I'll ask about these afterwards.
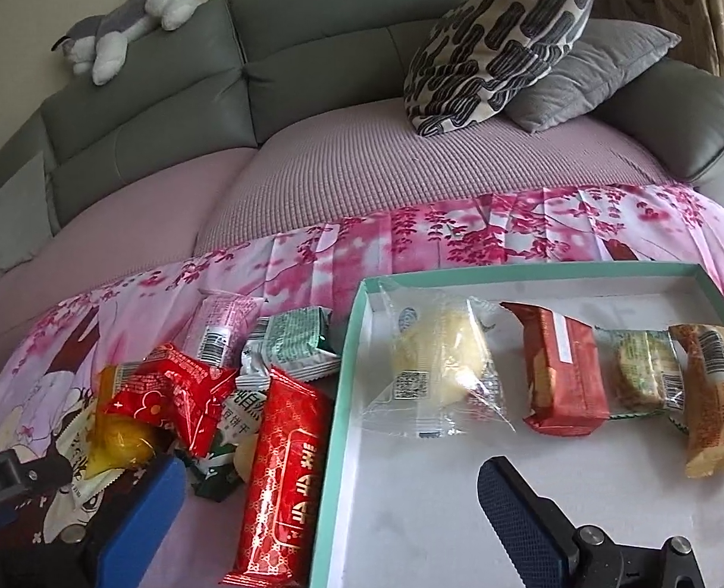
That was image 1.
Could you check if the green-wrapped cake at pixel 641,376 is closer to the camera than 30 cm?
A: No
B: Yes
B

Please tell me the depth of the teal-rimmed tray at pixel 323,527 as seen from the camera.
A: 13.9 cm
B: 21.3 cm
A

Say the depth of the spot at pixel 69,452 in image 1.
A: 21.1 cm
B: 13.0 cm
A

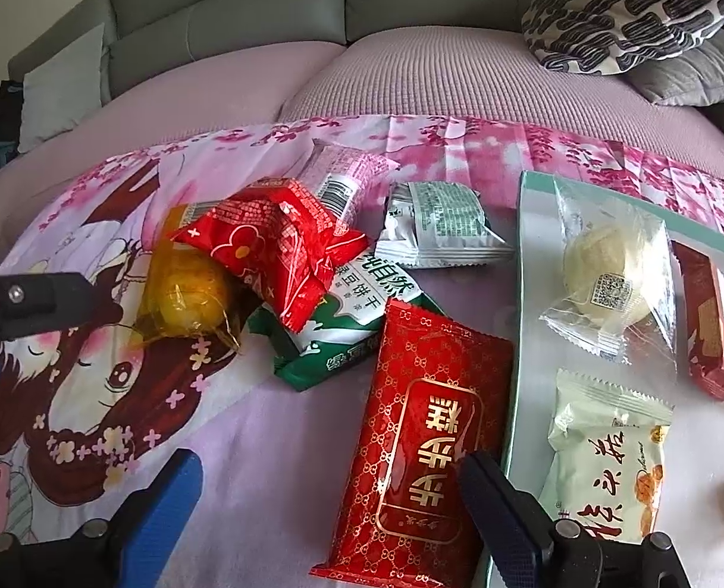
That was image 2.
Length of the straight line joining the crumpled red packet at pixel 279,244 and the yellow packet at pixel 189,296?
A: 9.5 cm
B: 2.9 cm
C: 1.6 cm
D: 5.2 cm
D

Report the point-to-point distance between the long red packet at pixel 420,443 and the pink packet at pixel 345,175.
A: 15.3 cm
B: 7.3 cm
A

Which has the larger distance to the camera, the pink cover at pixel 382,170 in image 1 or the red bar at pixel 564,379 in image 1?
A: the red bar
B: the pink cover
B

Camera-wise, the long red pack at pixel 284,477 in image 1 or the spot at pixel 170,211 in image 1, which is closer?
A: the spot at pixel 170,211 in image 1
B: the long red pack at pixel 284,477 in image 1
B

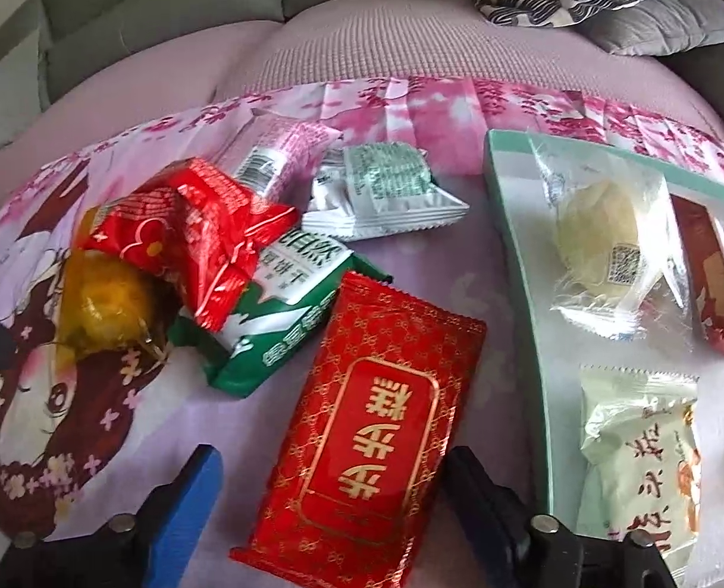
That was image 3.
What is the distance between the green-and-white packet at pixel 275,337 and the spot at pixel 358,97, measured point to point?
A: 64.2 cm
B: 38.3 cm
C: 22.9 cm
C

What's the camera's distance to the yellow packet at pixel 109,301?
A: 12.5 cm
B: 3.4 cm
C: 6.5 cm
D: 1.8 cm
A

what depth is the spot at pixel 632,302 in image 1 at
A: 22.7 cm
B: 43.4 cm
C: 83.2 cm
A

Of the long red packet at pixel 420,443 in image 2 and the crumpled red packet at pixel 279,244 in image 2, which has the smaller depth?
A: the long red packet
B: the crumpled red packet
A

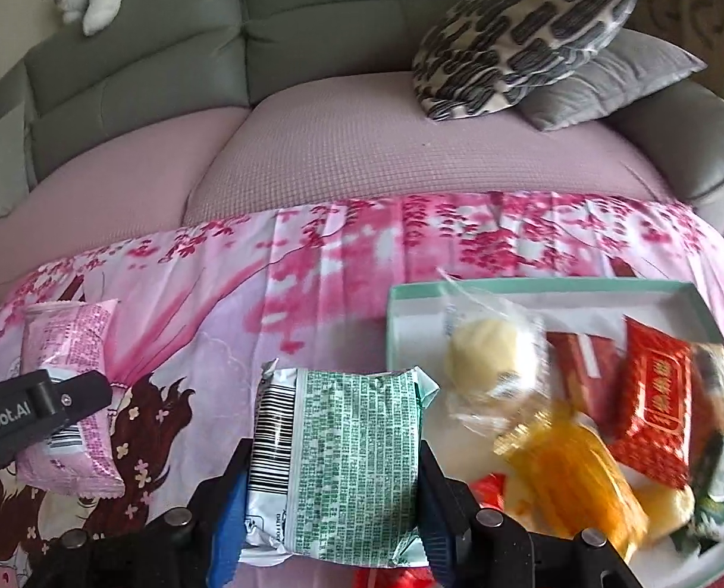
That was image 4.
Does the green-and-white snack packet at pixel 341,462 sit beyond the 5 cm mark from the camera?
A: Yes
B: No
A

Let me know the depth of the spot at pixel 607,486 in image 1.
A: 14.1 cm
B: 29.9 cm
A

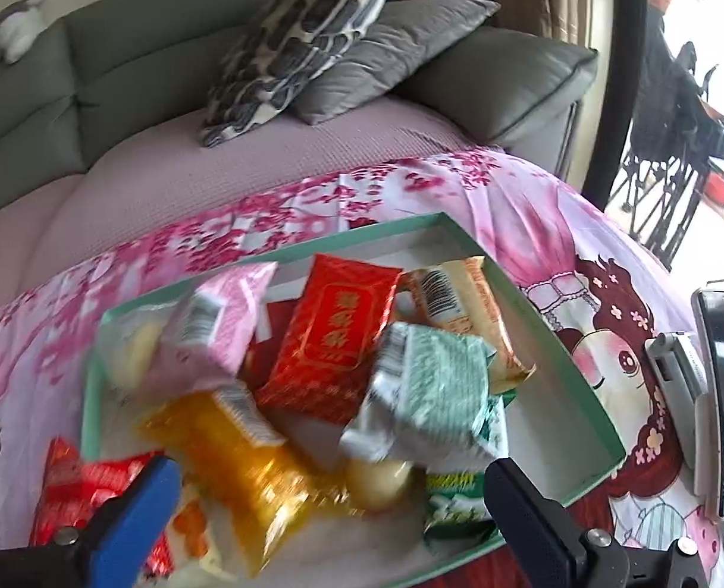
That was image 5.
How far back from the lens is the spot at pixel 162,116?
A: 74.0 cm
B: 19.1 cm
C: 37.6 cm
A

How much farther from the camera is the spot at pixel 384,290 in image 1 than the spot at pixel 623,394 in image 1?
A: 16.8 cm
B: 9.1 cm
B

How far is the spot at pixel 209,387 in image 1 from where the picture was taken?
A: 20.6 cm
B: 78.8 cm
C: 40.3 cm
A

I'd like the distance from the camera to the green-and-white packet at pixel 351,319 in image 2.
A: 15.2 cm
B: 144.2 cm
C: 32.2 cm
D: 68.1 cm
A

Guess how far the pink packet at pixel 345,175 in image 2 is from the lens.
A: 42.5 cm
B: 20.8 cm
B

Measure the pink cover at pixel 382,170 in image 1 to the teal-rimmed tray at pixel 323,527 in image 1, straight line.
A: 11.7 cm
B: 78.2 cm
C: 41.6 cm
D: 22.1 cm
C

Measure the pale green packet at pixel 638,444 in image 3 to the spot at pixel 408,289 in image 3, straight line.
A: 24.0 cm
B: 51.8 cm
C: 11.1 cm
C

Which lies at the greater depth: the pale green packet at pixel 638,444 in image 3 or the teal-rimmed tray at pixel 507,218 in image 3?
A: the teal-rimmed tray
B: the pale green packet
A

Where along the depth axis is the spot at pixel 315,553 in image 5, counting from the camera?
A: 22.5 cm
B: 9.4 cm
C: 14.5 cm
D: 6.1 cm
C

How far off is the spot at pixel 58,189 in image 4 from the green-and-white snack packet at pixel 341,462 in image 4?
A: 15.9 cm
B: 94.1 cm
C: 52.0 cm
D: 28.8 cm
B

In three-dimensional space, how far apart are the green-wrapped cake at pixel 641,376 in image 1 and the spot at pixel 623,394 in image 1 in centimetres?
1.6 cm

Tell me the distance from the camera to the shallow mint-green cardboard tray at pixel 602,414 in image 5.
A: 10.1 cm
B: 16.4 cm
B

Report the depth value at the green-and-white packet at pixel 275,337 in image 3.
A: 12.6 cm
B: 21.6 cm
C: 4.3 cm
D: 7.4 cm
A

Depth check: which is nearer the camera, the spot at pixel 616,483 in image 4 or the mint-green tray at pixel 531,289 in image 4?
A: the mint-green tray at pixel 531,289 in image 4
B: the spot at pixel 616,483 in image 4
B

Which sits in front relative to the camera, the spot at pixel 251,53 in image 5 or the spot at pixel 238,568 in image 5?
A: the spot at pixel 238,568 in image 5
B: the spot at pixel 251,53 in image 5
A

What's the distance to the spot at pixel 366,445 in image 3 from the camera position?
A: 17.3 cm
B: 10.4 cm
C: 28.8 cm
B

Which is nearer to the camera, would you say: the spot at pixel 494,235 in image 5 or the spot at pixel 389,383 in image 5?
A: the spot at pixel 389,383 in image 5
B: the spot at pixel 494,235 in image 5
A

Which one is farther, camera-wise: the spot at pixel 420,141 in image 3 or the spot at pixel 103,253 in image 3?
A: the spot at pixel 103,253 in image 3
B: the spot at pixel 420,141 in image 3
B

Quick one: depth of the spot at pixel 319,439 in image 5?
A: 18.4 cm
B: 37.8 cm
A

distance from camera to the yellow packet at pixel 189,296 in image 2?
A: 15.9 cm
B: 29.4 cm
A

